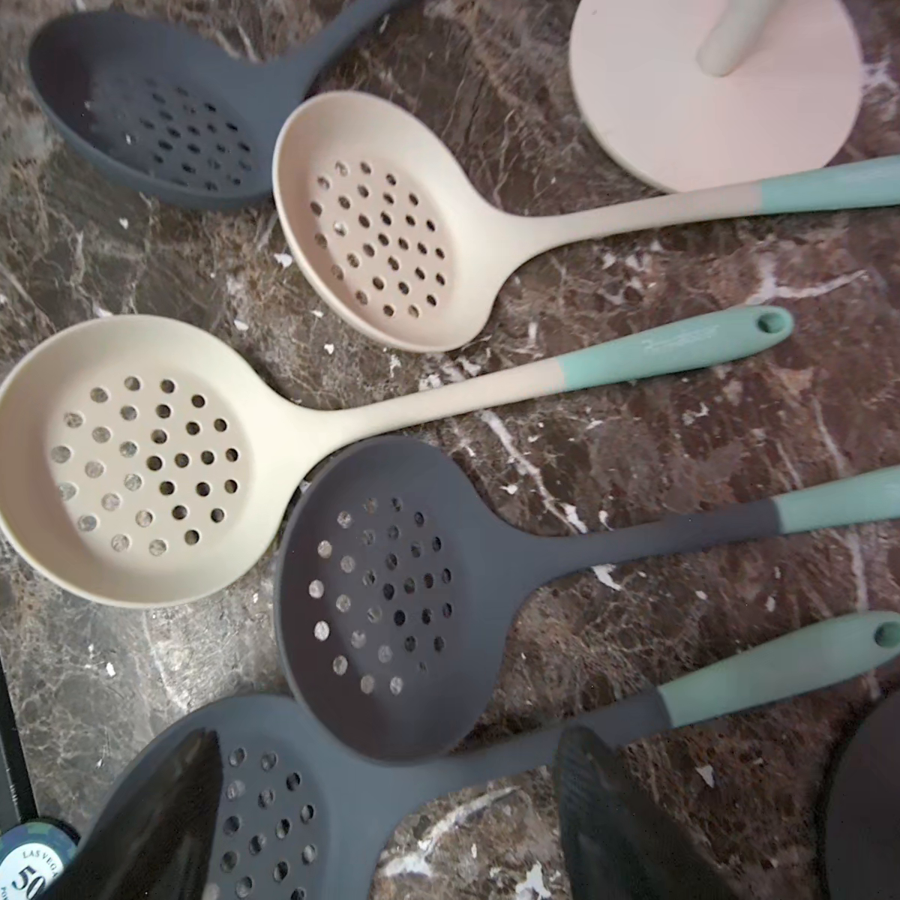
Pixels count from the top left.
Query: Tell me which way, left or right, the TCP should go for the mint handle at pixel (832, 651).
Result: right
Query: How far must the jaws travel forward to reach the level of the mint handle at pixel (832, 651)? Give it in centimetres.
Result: 8.4
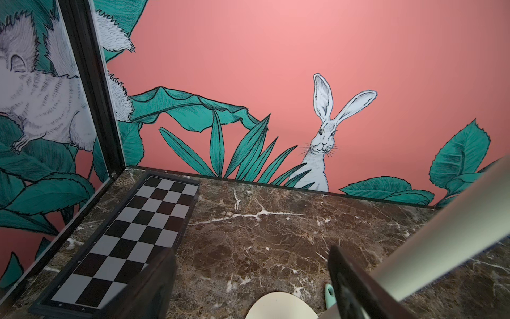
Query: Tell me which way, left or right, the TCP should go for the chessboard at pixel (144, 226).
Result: left
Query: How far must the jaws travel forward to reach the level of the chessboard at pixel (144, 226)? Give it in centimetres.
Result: 15.9
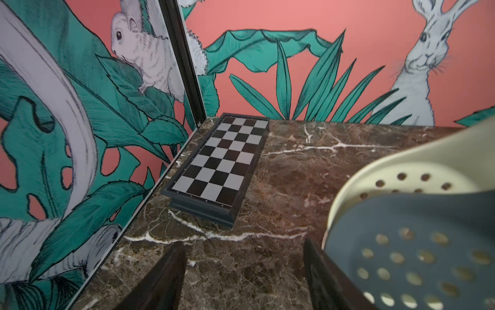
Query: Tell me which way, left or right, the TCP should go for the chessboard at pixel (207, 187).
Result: left
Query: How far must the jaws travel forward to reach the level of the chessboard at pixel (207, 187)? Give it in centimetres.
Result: 16.3
